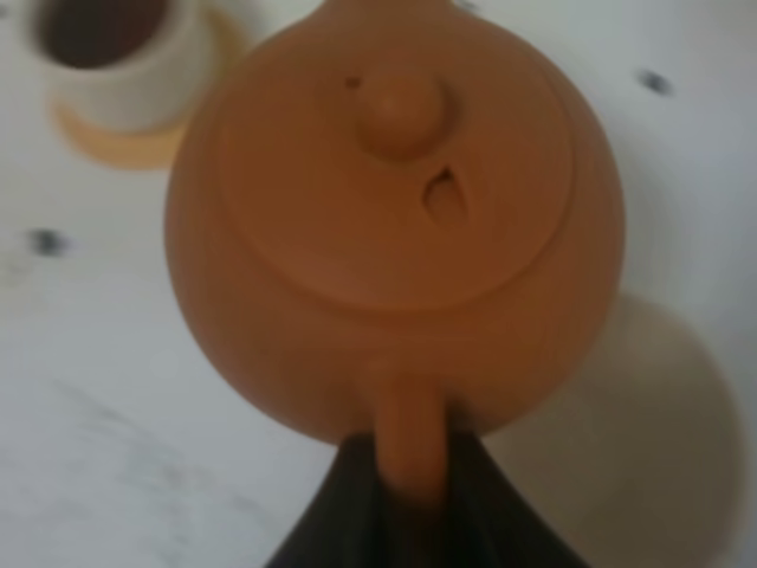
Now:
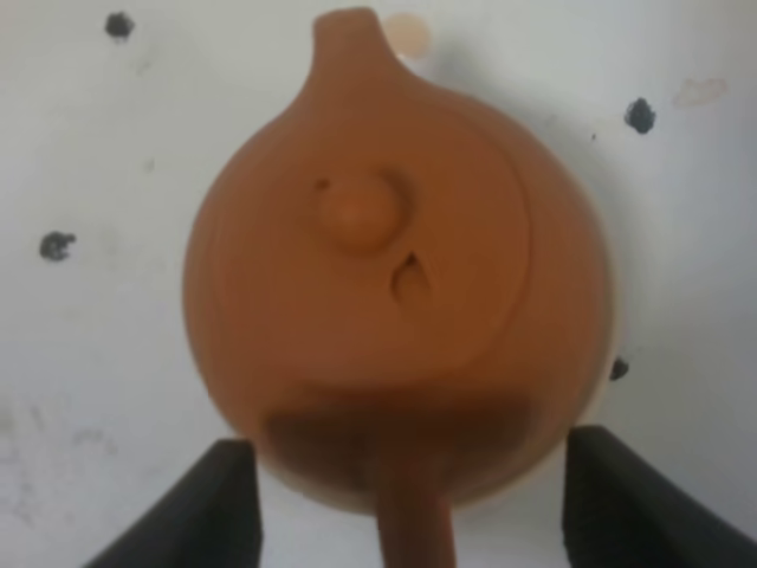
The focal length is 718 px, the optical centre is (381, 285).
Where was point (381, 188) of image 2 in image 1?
moved
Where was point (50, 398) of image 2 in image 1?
[215, 455]
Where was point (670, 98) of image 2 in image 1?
out of view
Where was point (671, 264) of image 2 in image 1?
out of view
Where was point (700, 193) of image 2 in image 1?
out of view
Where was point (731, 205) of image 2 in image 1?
out of view
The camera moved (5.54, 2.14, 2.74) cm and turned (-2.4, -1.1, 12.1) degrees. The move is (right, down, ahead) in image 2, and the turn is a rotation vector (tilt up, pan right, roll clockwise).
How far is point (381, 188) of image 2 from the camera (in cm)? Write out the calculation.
Same point in image 1: it moved, so can't triangulate
Depth: about 13.1 cm
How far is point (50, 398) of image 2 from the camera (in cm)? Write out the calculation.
Same point in image 1: (215, 455)
Lens distortion: small
Without the rotation = (215, 455) rotated by (2.4, 1.1, -12.1) degrees = (266, 452)
Parallax in x = 266 - 50 = 216 px
Pixels from centre = 266 - 381 = -115 px
Depth = (focal length * move right - pixels from centre * move ahead) / parallax = (718 * 5.54 - (-115) * 2.74) / 216 = (3977.72 - (-315.1)) / 216 = 4292.82 / 216 = 19.9 cm
